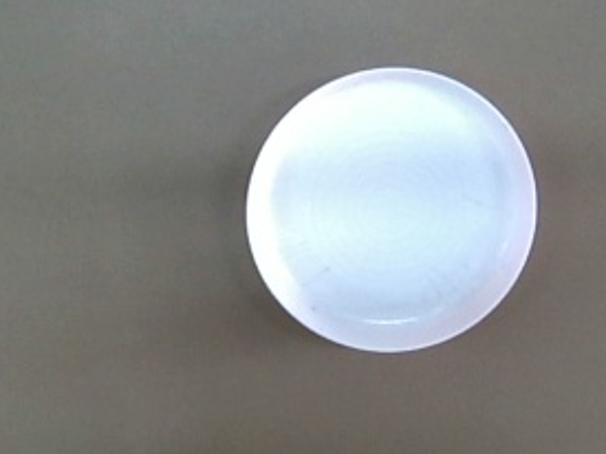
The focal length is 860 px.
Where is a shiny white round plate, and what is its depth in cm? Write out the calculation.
Location: (393, 210)
Edge pixels: (288, 312), (494, 107)
Size in pixels = sqrt((494 - 288)^2 + (312 - 107)^2) = 291 px
Real size: about 18.6 cm
Distance = focal length * real size / size in pixels = 860 * 18.6 / 291 = 55.0 cm
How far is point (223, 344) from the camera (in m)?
0.583
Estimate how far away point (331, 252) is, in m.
0.566
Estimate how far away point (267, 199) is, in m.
0.549
